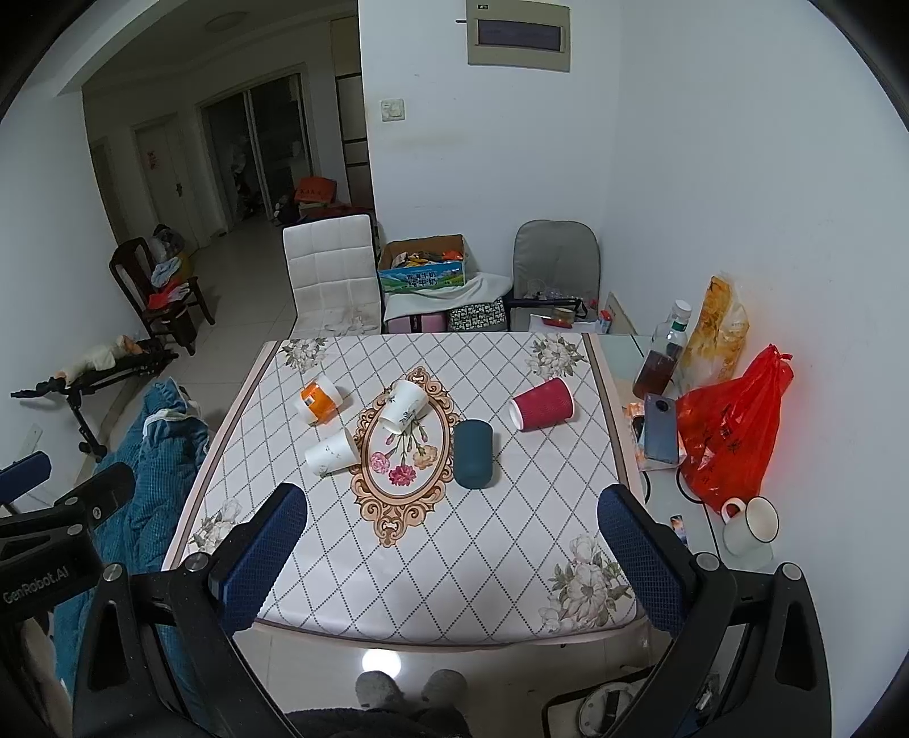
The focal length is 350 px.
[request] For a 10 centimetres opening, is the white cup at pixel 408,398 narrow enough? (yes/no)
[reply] yes
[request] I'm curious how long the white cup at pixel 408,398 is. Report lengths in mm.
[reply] about 104 millimetres
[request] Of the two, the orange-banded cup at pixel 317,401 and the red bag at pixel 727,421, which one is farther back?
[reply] the orange-banded cup
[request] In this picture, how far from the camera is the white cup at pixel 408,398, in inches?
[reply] about 25.8 inches
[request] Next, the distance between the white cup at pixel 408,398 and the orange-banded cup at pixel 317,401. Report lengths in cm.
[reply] about 18.4 centimetres
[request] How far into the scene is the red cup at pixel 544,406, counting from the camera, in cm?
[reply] about 62.9 centimetres
